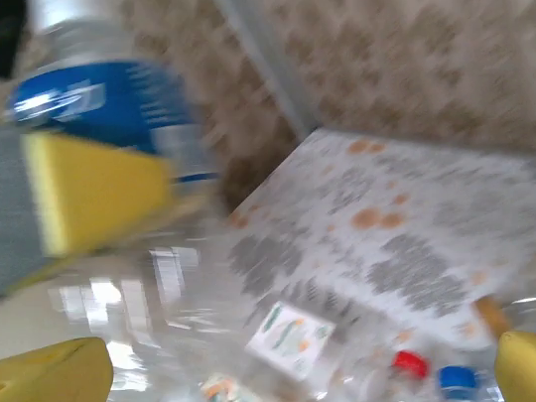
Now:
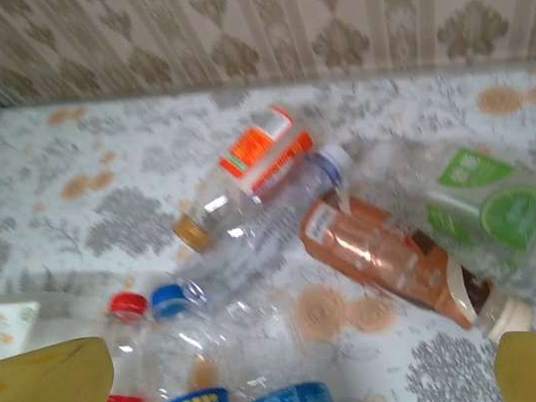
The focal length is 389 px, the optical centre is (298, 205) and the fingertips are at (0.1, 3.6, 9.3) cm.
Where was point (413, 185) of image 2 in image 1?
out of view
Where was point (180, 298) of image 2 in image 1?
[471, 387]
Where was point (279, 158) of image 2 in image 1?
out of view
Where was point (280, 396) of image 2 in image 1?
out of view
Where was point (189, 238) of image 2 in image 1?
[489, 323]
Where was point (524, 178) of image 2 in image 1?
out of view
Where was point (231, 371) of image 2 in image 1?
out of view
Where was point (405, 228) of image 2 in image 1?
out of view
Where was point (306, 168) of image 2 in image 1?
out of view
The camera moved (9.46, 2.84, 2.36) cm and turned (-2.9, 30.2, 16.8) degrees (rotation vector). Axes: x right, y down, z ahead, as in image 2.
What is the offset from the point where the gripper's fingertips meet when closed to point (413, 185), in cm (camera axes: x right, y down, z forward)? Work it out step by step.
Same point in image 1: out of view, so can't triangulate
Depth by eye ~ 31.1 cm
Right of the camera = (x - centre x) * depth / focal length = (413 - 298) * 31.1 / 389 = 9.2 cm
Down from the camera = (y - centre y) * depth / focal length = (185 - 205) * 31.1 / 389 = -1.6 cm
From the fingertips = (right, down, depth) - fingertips = (9.2, -1.6, 31.1) - (0.1, 3.6, 9.3) = (9.1, -5.2, 21.8) cm
Between the fingers? no
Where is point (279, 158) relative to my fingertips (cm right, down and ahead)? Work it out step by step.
Same point in image 1: out of view, so can't triangulate
Depth by eye ~ 35.0 cm
Right of the camera = (x - centre x) * depth / focal length = (279 - 298) * 35.0 / 389 = -1.7 cm
Down from the camera = (y - centre y) * depth / focal length = (158 - 205) * 35.0 / 389 = -4.2 cm
From the fingertips = (right, down, depth) - fingertips = (-1.7, -4.2, 35.0) - (0.1, 3.6, 9.3) = (-1.8, -7.8, 25.7) cm
Between the fingers? no
